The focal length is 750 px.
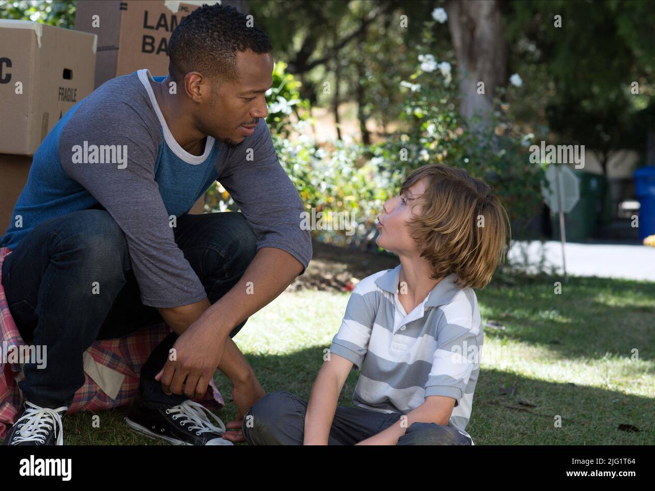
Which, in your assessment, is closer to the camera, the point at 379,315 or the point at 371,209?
the point at 379,315

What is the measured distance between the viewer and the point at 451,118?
6113 millimetres

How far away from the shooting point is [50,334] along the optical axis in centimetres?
204

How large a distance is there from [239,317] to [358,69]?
12.7 metres

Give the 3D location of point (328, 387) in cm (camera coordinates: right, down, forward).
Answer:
(0, 38, 202)

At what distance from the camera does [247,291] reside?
7.04 feet

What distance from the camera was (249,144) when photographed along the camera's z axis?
240cm

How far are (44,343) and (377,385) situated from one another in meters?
0.92

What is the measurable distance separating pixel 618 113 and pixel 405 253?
49.8ft

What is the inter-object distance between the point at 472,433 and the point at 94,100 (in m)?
1.62

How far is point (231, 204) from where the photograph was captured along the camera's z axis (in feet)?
16.8

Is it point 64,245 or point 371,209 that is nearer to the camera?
point 64,245

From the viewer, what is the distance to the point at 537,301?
5.46 metres

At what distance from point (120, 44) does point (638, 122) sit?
583 inches

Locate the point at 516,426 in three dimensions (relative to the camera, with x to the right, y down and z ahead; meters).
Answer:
(0.67, 0.64, 2.67)

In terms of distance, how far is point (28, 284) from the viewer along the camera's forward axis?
7.03 ft

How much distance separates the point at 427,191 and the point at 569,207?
4807 millimetres

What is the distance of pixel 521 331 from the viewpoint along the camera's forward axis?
4375mm

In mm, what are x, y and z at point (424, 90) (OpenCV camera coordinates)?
(785, -1261, 6121)

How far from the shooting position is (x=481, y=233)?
2.12m
